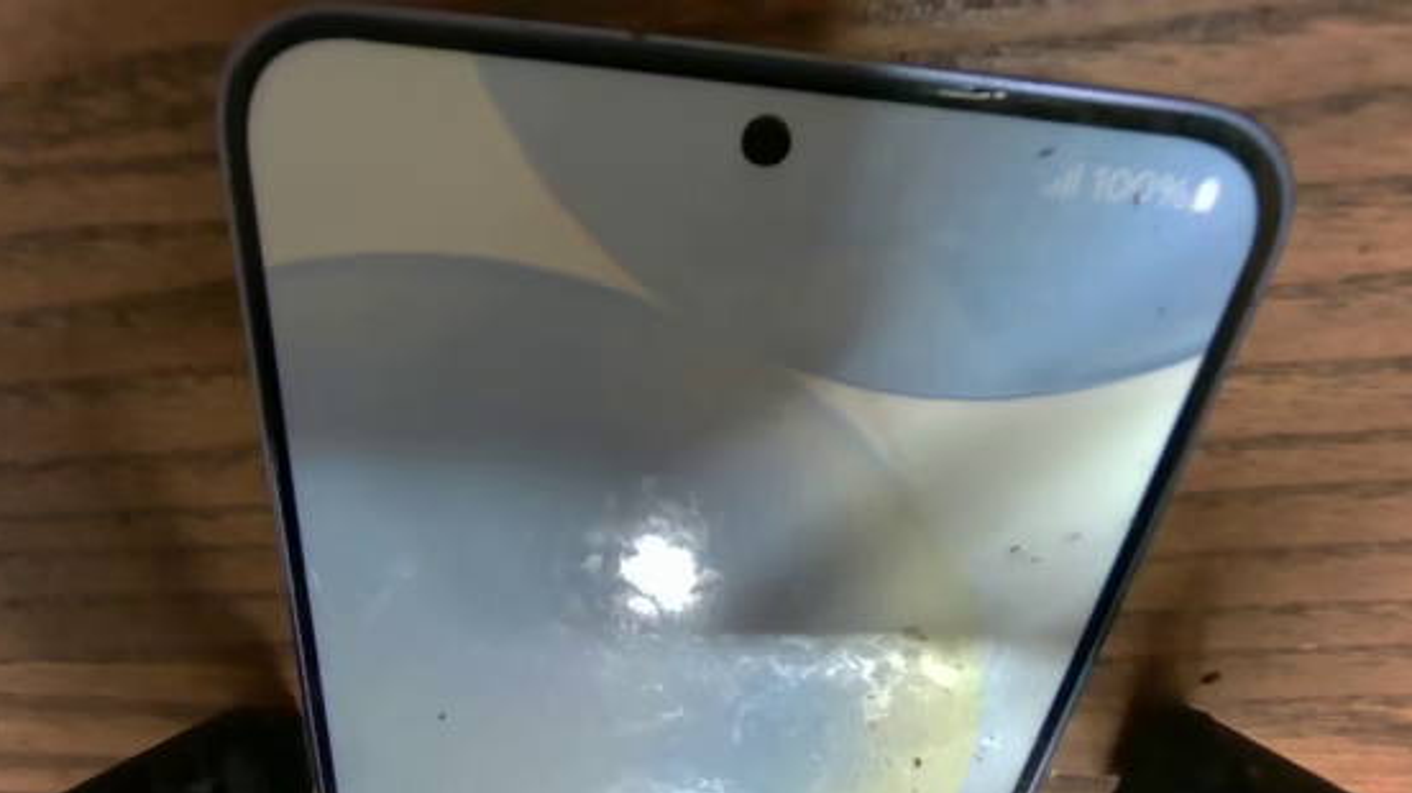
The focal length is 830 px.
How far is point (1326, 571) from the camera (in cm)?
8.4
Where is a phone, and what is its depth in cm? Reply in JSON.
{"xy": [748, 328], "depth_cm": 6.7}
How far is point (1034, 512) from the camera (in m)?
0.073
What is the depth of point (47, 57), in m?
0.062
